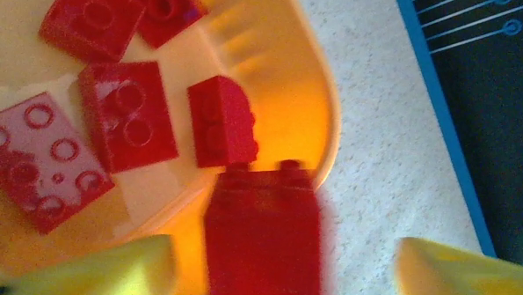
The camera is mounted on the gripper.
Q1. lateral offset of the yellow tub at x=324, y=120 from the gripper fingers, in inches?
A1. 0.8 inches to the right

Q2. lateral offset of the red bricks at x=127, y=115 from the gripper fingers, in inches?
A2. 2.8 inches to the left

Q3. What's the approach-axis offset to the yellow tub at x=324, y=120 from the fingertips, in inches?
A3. around 4.1 inches

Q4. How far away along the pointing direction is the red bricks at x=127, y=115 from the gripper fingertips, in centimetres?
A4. around 6.9 centimetres

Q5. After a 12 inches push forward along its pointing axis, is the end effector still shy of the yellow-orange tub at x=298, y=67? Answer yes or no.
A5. no

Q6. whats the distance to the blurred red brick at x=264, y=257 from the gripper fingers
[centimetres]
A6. around 0.6 centimetres

